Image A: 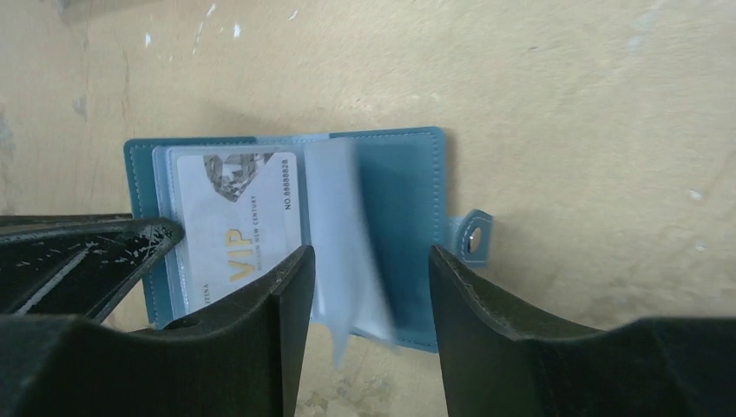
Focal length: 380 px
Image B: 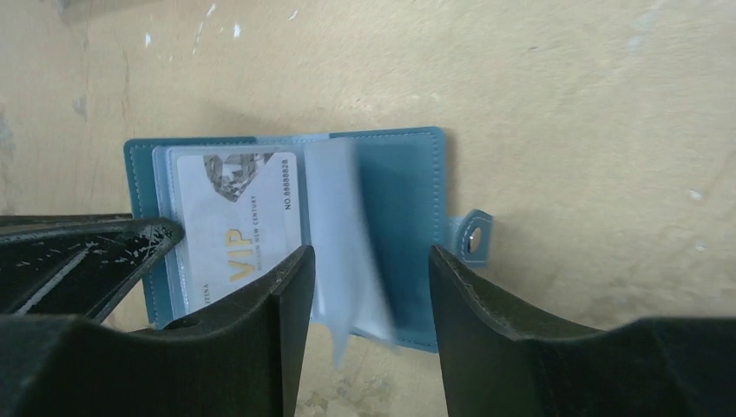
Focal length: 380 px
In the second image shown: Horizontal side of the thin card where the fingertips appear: right
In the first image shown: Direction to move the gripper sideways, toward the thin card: left.
